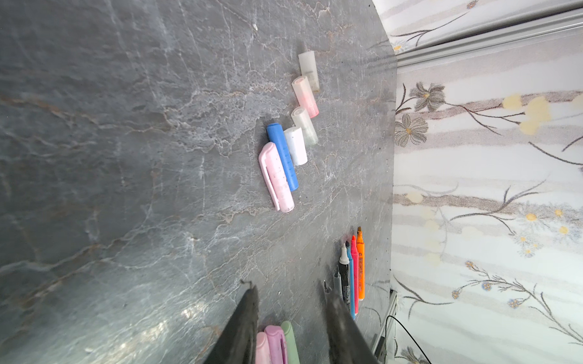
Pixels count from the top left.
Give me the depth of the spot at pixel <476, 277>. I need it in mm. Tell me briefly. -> The depth is 629 mm.
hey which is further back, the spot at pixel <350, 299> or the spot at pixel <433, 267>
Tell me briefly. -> The spot at pixel <433, 267>, by depth.
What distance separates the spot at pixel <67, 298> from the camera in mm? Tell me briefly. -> I'd estimate 85 mm.
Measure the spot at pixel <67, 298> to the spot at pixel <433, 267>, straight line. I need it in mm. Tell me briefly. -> My estimate is 837 mm.
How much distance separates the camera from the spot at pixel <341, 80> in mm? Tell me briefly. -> 294 mm.
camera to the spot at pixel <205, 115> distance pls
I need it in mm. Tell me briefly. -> 129 mm, roughly.
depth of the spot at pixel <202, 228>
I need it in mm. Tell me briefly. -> The camera is 131 mm from the spot at pixel <202, 228>.
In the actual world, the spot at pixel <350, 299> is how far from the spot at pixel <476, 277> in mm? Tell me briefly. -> Somewhere around 552 mm.
